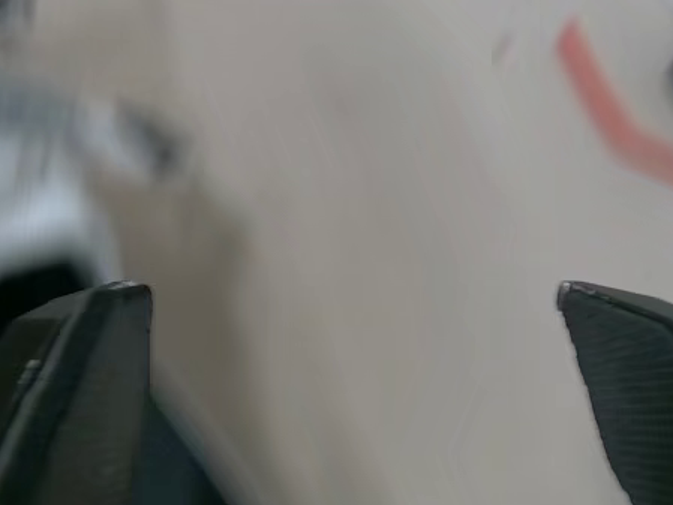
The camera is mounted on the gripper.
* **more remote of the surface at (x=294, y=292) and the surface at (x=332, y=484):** surface at (x=294, y=292)
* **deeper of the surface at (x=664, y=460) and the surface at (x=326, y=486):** surface at (x=326, y=486)
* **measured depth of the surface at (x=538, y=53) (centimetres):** 32
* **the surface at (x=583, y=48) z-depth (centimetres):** 34
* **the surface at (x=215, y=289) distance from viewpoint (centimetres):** 19
